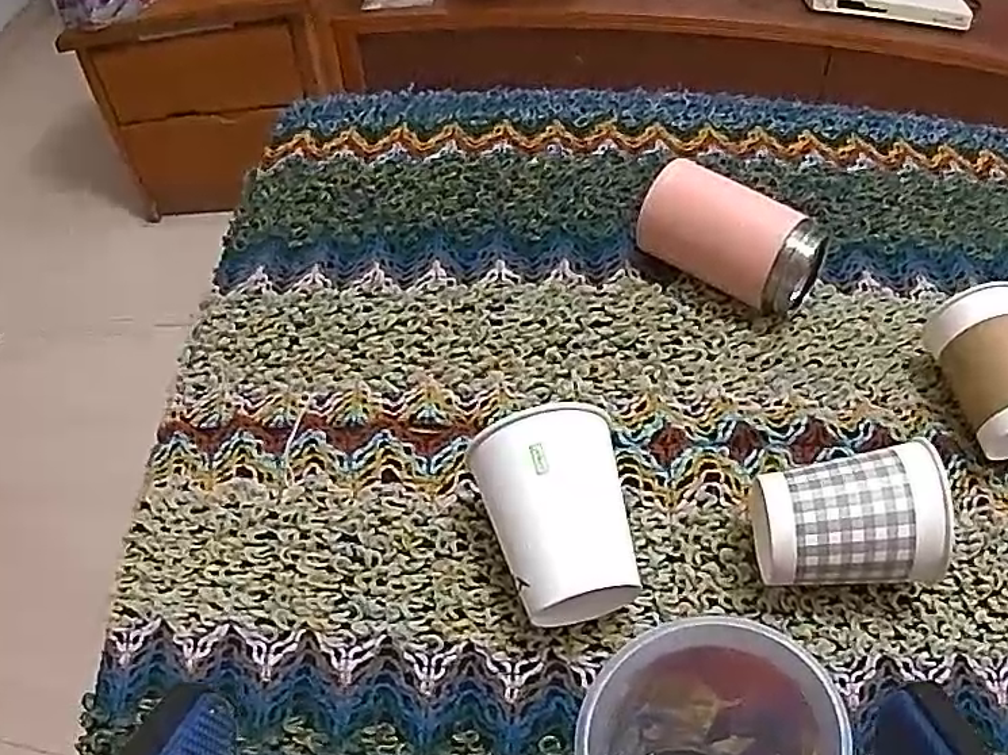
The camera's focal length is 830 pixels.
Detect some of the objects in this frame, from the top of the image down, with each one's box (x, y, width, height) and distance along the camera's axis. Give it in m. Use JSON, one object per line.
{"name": "pink thermos bottle", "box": [636, 158, 191, 155], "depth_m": 0.460}
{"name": "white paper cup", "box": [468, 403, 172, 225], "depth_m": 0.362}
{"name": "gray checkered paper cup", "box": [750, 440, 204, 147], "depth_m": 0.348}

